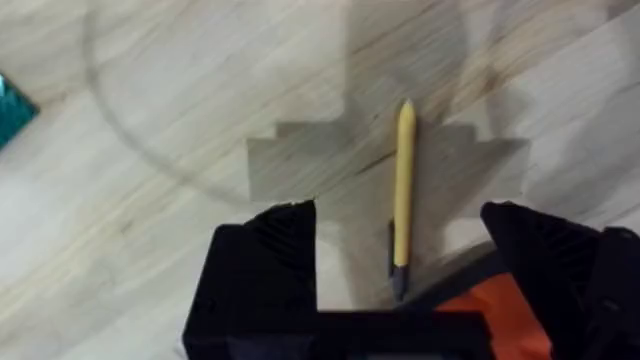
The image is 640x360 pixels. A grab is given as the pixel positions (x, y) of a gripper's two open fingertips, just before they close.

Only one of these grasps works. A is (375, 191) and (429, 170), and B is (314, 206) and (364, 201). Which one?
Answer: A

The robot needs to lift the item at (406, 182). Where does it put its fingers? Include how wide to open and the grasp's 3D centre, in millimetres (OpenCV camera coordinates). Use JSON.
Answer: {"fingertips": [[376, 211], [426, 208]], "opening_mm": 34, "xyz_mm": [58, 18, 248]}

